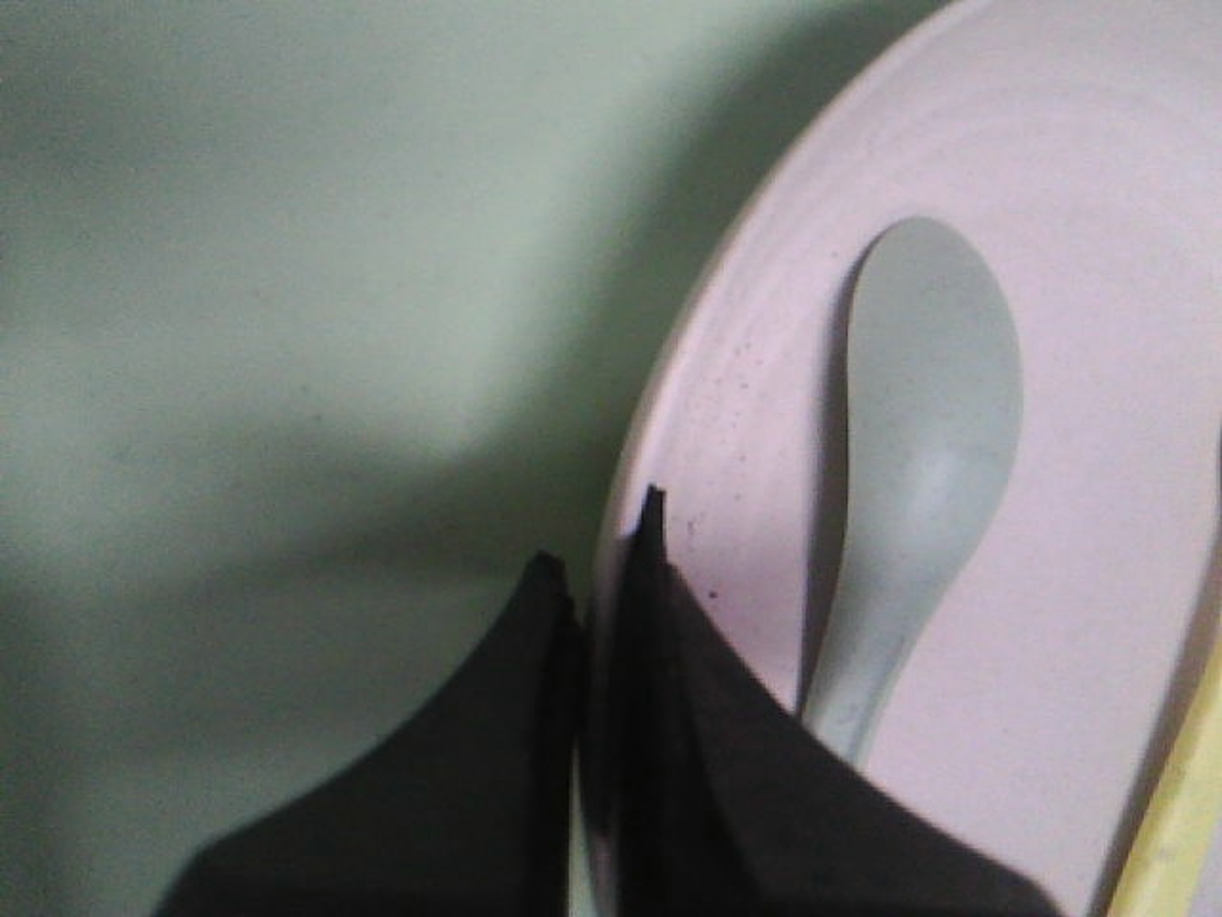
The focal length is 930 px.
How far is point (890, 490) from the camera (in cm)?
17.4
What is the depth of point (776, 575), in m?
0.159
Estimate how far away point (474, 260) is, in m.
0.139
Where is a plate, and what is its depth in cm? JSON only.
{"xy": [1051, 128], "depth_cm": 18.0}
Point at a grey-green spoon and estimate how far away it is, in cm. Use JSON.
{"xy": [936, 373], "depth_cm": 17.5}
